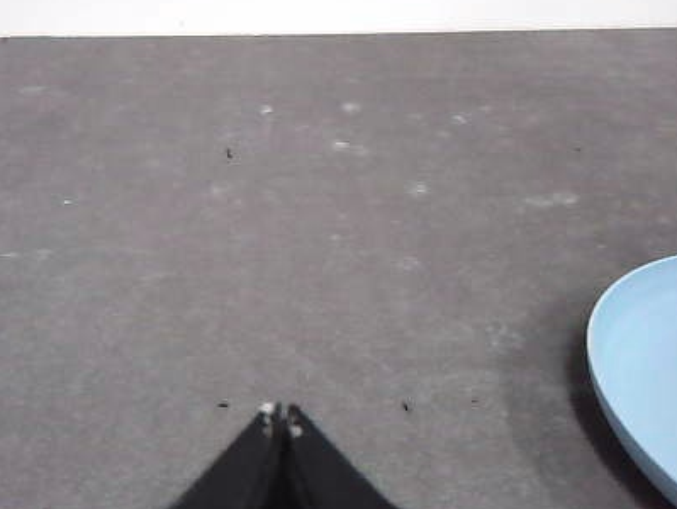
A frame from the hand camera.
- closest between the spot at pixel (x=100, y=67) and the spot at pixel (x=150, y=258): spot at pixel (x=150, y=258)
- the spot at pixel (x=430, y=397) to the spot at pixel (x=501, y=413) dist (cm): 2.8
- the spot at pixel (x=419, y=428) observed depth (cm): 30.1
- depth offset the spot at pixel (x=284, y=61) relative to the spot at pixel (x=496, y=336) (cm): 33.0
- sensor-to-spot at pixel (x=430, y=397) distance (cm): 31.7
- distance from the spot at pixel (x=284, y=61) to the spot at pixel (x=150, y=258) (cm): 33.9
- camera range to the spot at pixel (x=501, y=413) (cm): 31.1
- 3D distance between the spot at pixel (x=496, y=336) and the spot at pixel (x=100, y=67) (cm): 45.5
